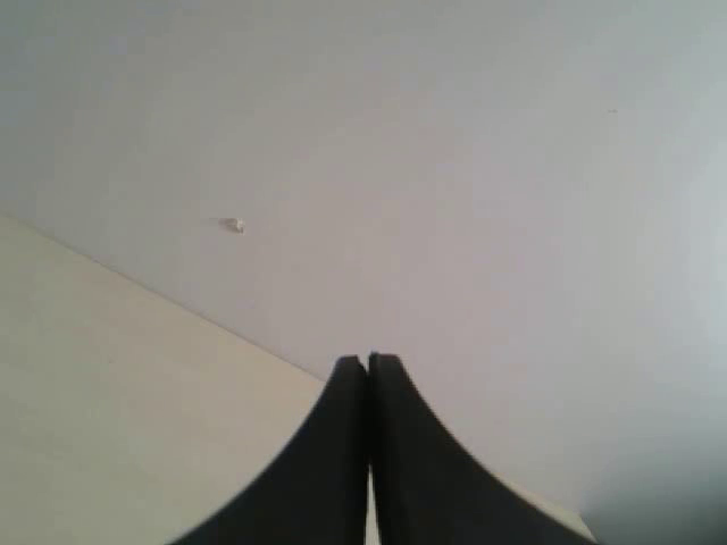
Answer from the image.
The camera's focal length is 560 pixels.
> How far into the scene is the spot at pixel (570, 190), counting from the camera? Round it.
71 centimeters
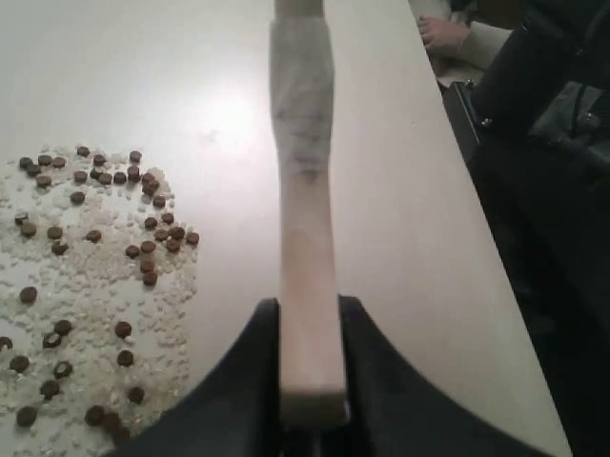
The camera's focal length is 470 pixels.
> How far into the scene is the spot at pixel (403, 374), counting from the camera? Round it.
8 centimeters
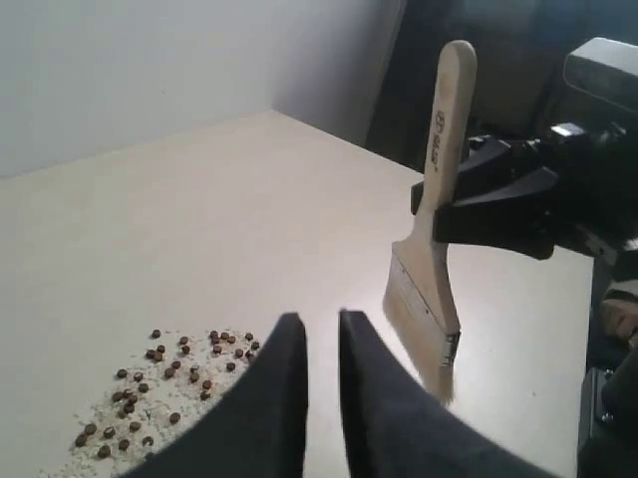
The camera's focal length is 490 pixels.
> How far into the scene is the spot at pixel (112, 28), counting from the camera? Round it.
65 centimeters
